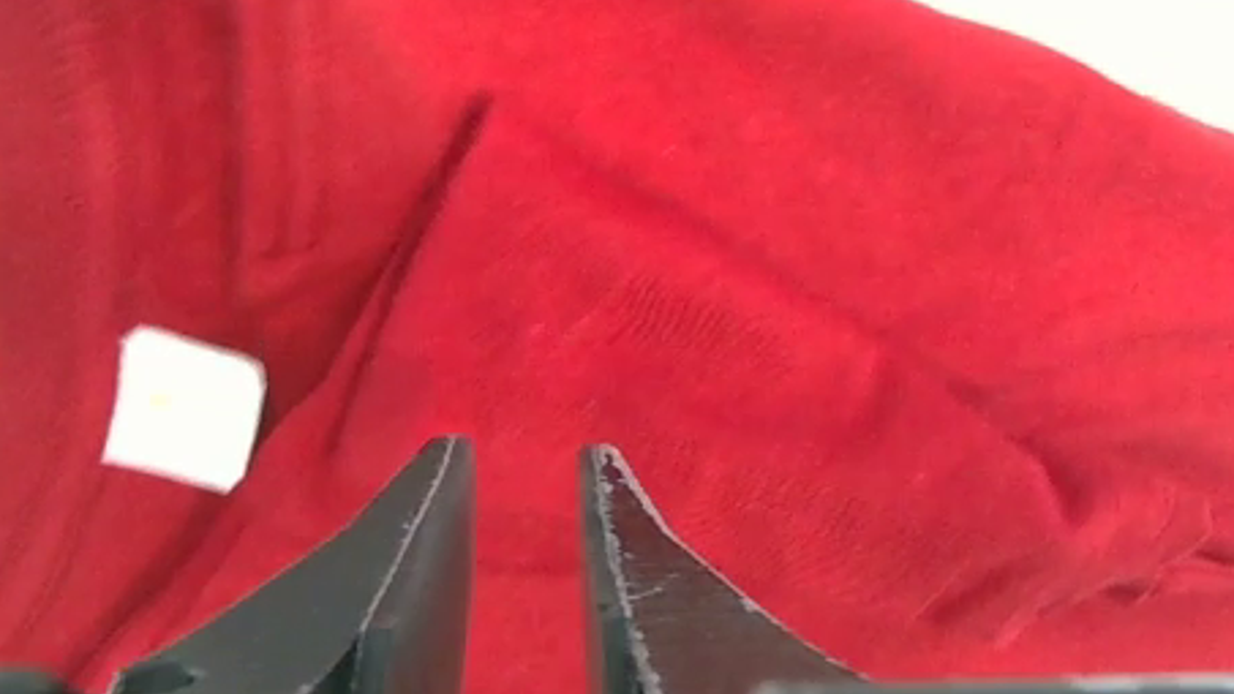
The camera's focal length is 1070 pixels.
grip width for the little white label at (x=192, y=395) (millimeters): 25
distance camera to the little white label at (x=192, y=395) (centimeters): 20.3
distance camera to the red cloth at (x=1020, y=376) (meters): 0.270
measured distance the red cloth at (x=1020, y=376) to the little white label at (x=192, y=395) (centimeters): 19.8
